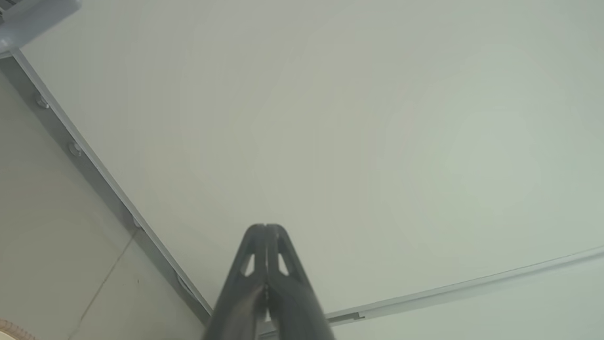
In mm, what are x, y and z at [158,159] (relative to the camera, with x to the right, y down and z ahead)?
(-309, -23, 670)

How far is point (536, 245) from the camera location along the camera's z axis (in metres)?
0.818

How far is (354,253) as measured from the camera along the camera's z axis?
0.833 m

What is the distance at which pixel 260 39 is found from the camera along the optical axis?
1.843ft

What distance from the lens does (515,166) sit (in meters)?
0.708

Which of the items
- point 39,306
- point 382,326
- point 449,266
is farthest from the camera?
point 382,326

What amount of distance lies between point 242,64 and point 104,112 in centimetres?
29.8

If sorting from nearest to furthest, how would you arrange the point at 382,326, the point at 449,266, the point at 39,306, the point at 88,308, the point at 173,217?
the point at 39,306
the point at 88,308
the point at 173,217
the point at 449,266
the point at 382,326

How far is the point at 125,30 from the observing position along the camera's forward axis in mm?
540

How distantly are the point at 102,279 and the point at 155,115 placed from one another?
36.6cm

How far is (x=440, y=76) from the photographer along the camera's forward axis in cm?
61.1

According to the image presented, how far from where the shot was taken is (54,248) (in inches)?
21.48

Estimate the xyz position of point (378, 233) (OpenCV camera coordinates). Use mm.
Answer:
(185, 157, 801)

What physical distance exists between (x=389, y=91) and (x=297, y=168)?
0.235 metres

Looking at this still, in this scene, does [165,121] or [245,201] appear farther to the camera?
[245,201]

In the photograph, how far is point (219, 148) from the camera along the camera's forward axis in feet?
2.183

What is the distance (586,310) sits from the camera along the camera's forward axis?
940mm

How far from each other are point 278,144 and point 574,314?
99.8cm

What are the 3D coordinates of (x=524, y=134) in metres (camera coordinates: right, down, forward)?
(0.434, -0.069, 0.671)

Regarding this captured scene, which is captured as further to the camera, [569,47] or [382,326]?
[382,326]

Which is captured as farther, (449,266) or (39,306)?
(449,266)

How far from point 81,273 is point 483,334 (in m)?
1.106

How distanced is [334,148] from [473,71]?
11.06 inches
